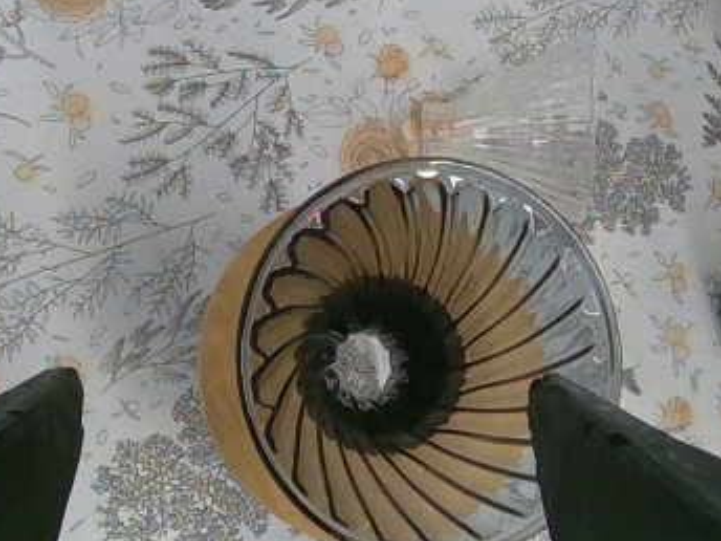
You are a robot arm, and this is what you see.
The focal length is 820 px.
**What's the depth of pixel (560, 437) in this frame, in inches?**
Around 5.2 in.

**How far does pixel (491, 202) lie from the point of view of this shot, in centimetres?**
Estimated at 24.1 cm.

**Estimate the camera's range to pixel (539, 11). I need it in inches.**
Pixel (539, 11) sits about 19.0 in away.

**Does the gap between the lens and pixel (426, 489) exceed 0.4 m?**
no

